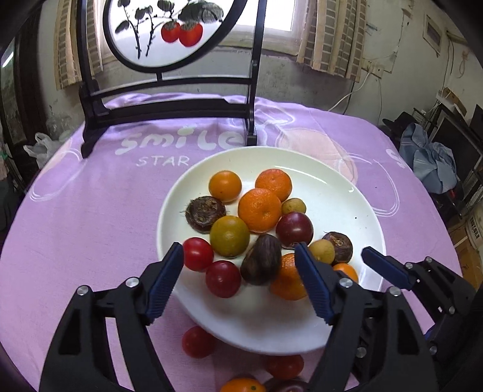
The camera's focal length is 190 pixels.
Width of the dark brown fruit greater than 7cm?
No.
Which is farther out, the purple cloth or the orange mandarin? Tell me briefly.
The more distant is the purple cloth.
Determine whether the red tomato or the white plate is closer to the camera. Tell me briefly.
That would be the red tomato.
